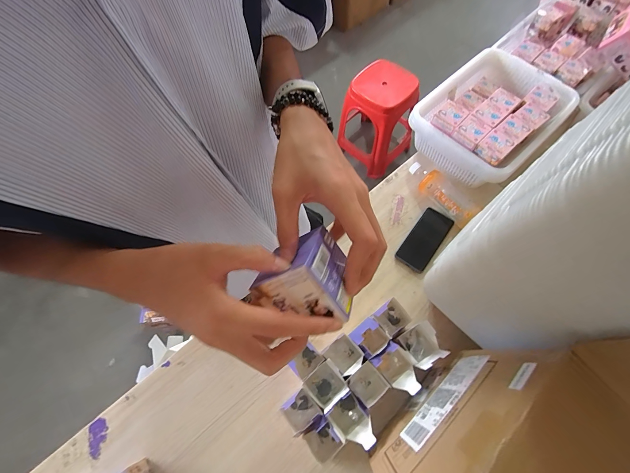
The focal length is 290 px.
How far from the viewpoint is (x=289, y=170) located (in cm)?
23.8

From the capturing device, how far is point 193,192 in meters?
0.313

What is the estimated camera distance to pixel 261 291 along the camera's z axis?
22.2cm

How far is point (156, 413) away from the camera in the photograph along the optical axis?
60.1 centimetres

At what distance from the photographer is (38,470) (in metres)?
0.566

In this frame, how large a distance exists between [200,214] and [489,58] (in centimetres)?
91.2

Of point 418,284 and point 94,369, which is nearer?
point 418,284

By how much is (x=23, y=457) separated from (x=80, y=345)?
51.7cm

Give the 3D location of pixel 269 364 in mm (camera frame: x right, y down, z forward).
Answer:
(-35, 99, 223)

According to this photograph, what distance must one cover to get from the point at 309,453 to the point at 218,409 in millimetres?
207

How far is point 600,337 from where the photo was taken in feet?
0.898

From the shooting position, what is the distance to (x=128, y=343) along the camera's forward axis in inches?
65.30

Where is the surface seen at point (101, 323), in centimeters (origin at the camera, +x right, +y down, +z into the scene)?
(-123.2, 50.2, 166.0)

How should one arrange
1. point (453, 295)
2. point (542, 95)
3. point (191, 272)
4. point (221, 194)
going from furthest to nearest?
1. point (542, 95)
2. point (453, 295)
3. point (221, 194)
4. point (191, 272)

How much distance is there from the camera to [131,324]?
1718 mm

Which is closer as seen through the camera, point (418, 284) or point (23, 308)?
point (418, 284)

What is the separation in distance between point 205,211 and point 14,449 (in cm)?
203.2

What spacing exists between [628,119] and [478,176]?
1.596 feet

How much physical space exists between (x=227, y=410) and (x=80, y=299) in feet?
5.182

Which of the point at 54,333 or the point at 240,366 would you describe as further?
the point at 54,333

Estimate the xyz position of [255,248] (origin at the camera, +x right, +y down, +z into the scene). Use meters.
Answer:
(-0.045, 0.009, 0.218)

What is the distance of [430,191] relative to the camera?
712 millimetres

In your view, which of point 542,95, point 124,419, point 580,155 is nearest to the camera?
point 580,155
